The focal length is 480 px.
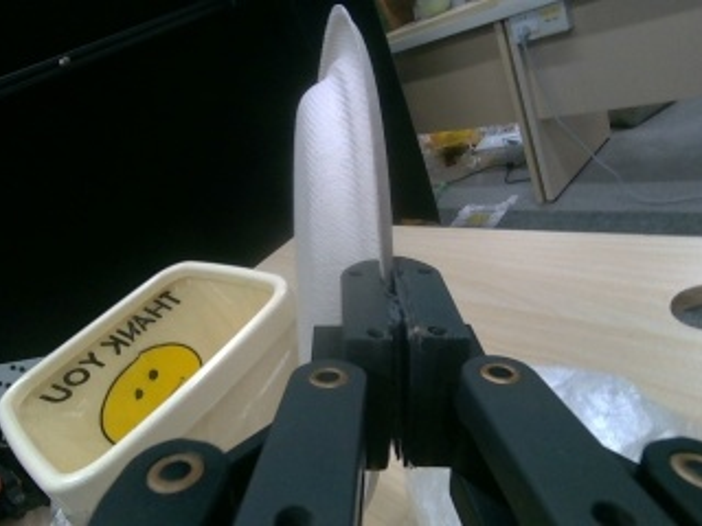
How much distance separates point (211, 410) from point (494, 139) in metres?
2.26

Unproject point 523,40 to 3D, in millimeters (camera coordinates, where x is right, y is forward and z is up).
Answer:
(532, 1477, 689)

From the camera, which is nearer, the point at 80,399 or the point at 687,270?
the point at 80,399

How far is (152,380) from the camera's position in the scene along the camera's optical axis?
1.181ft

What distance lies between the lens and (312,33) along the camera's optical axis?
4.847 ft

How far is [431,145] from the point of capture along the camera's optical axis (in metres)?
2.49

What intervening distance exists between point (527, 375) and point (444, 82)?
185.6 centimetres

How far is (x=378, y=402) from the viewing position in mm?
80

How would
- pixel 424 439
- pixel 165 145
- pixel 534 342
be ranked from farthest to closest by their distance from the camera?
pixel 165 145
pixel 534 342
pixel 424 439

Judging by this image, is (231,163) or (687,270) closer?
(687,270)

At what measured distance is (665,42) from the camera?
1.28 meters

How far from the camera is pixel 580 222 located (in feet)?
5.20

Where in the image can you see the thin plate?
(343, 198)

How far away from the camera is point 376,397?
79 millimetres

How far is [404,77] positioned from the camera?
1.86 meters

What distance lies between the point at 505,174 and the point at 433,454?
2.17 metres

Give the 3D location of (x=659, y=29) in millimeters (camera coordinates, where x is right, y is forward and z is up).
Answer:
(818, 1272, 621)

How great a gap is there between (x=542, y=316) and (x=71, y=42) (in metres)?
1.19
